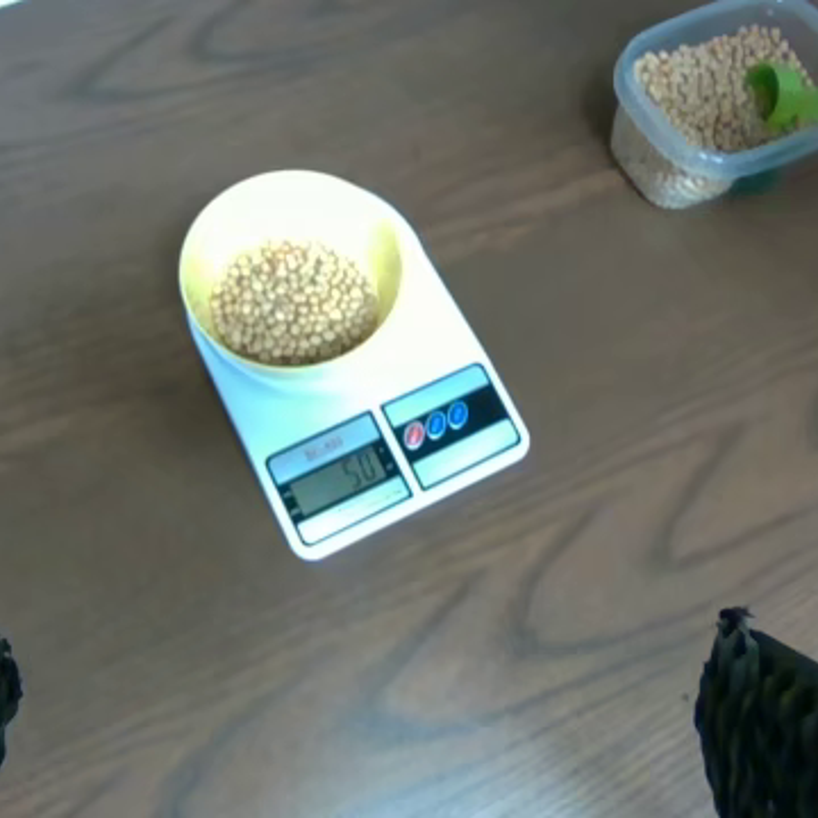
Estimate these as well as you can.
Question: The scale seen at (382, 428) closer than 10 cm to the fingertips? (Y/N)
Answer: N

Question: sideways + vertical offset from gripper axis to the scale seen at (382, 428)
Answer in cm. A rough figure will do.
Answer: right 1 cm, down 12 cm

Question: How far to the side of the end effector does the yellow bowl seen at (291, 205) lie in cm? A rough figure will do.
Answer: left 4 cm

